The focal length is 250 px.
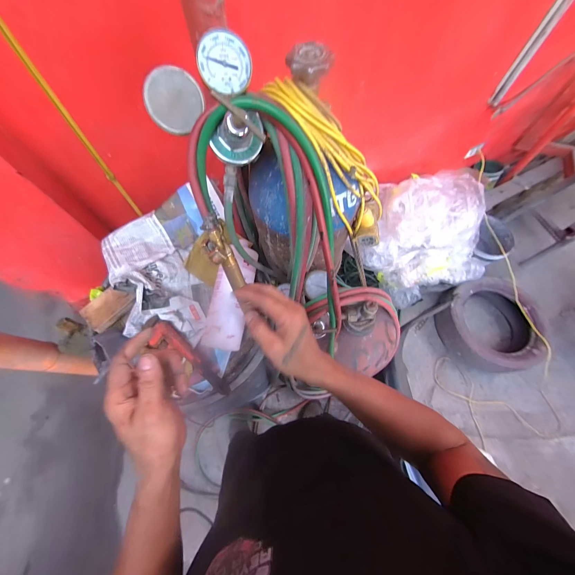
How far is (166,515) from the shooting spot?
0.924 ft

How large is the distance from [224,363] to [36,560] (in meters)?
1.681

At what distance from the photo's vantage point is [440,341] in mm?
1436

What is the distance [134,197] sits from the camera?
2.349 feet

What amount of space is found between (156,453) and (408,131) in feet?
4.647

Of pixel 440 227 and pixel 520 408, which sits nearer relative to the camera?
pixel 440 227

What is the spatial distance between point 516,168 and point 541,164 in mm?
343

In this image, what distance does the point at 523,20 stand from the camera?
0.868m

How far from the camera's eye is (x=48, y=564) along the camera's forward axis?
1208mm

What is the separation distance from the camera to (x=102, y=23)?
1.474 feet

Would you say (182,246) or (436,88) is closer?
(182,246)

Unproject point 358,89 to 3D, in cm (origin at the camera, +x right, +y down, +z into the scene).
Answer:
(22.0, -61.8, 77.7)

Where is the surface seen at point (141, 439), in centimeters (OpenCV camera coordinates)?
(-14.7, 15.3, 25.1)

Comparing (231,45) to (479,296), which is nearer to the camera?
(231,45)

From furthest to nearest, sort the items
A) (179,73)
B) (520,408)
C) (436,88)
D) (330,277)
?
(520,408) → (436,88) → (330,277) → (179,73)

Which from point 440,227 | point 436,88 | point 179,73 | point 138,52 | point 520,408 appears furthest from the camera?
point 520,408

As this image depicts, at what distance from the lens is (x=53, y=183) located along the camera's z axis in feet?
1.905

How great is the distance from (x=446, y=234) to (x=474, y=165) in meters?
0.803

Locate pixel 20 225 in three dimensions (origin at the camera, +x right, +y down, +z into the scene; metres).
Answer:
(-0.561, -0.131, 0.523)

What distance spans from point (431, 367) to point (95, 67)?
1.748m

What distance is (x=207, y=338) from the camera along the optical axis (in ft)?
1.584

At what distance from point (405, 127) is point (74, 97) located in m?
1.182

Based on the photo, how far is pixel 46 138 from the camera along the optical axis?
0.531 m
